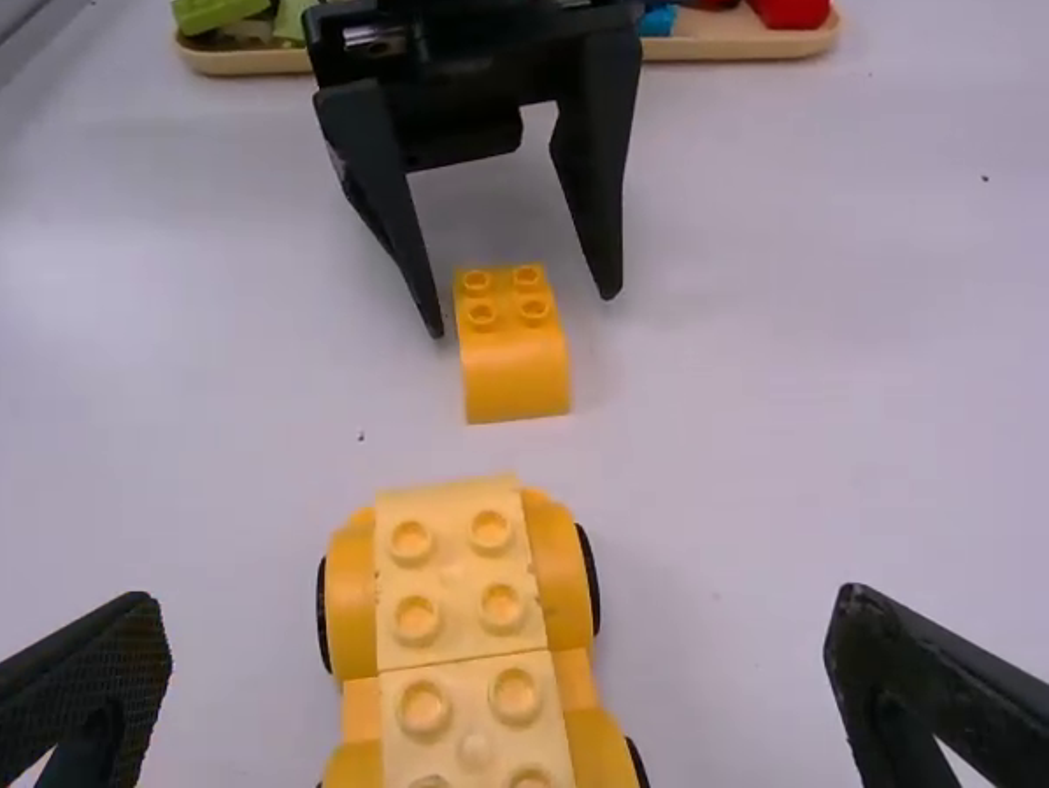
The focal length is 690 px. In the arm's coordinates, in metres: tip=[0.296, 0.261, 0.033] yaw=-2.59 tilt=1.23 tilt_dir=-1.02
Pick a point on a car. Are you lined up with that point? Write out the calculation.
Car: pixel (462, 613)
Where the gripper would land if lowered straight down: (496, 710)
Offset right in the picture ≈ -0.006 m
Offset up in the picture ≈ 0.018 m
Picture right, in the arm's axes = (cos(yaw), sin(yaw)) = (cos(-2.59), sin(-2.59)) = (-0.852, -0.524)
Picture up, in the arm's axes = (-sin(yaw), cos(yaw)) = (0.524, -0.852)
Move = offset right × picture right + offset up × picture up = -0.006 × (-0.852, -0.524) + 0.018 × (0.524, -0.852) = (0.015, -0.012) m
New position = tip + move = (0.296, 0.261) + (0.015, -0.012) = (0.311, 0.249) m
Distance to move = √(0.015² + (-0.012)²) = 0.019 m
Lined up (within 0.02 m)? 0.019 < 0.02, so yes
